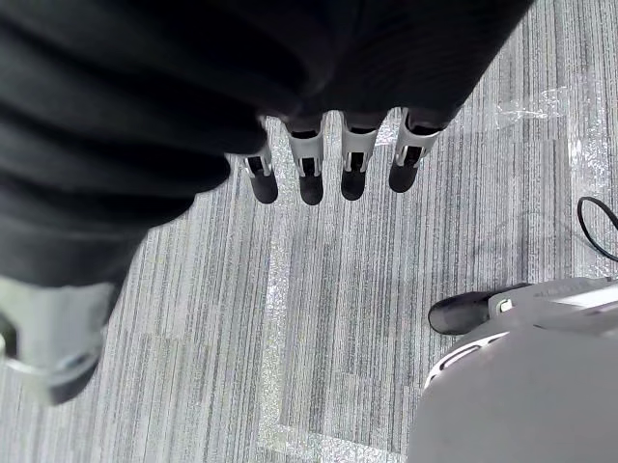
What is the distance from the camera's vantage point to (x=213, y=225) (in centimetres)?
75.6

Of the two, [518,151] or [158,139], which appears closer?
[158,139]

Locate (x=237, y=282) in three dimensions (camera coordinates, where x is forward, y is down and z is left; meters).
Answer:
(0.710, 0.096, 0.157)

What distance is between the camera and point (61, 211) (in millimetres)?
63

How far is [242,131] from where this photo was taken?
66 millimetres

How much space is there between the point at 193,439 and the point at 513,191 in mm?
885

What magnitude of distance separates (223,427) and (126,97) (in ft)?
2.615

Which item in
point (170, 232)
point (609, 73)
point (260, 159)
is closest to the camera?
point (260, 159)

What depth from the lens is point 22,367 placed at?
8.4cm

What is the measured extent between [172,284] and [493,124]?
82.2 cm

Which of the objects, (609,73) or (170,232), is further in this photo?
(170,232)

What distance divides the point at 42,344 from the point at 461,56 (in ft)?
0.435

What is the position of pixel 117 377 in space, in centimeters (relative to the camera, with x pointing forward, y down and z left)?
(82.0, 38.1, 52.0)

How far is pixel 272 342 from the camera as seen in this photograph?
659mm

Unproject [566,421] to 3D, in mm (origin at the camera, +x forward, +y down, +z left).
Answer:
(80, 50, -74)

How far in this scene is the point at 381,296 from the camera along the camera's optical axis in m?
0.584

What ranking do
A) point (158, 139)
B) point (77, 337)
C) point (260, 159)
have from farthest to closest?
point (260, 159)
point (77, 337)
point (158, 139)

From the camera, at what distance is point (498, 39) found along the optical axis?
0.203 feet

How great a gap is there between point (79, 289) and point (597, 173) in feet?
2.331

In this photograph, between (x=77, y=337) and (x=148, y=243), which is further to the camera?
(x=148, y=243)

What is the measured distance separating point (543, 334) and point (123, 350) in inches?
38.13

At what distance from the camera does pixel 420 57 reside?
6.6 cm

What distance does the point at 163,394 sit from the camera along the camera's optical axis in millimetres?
753
